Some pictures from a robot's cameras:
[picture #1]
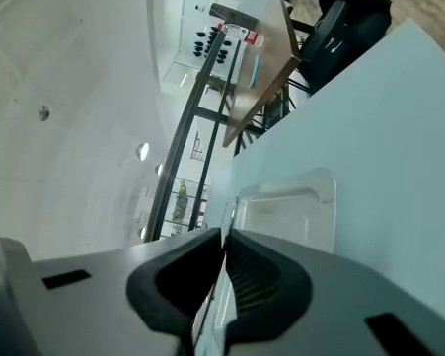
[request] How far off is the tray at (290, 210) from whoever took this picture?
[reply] 0.168 m
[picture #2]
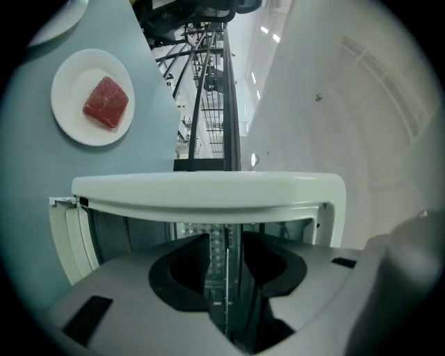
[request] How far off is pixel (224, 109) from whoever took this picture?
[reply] 0.518 m
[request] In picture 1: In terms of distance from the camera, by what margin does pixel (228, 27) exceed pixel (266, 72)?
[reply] 0.085 m
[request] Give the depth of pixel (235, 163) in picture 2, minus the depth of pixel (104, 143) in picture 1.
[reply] -2.740 m
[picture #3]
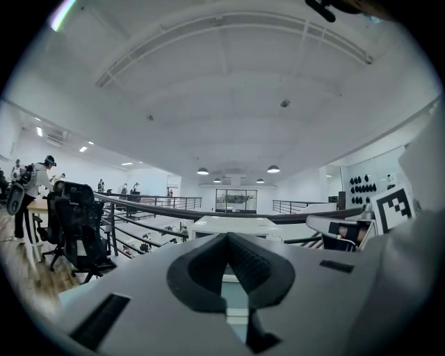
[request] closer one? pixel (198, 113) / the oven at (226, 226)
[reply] the oven at (226, 226)
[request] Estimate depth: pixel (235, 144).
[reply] 4.154 m
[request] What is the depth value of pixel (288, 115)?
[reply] 2.484 m
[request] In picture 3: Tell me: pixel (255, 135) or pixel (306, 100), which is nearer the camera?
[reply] pixel (306, 100)
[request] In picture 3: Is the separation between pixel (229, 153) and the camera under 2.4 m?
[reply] no
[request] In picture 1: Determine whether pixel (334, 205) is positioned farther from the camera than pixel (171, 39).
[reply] no
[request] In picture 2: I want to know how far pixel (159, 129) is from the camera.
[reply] 0.255 m
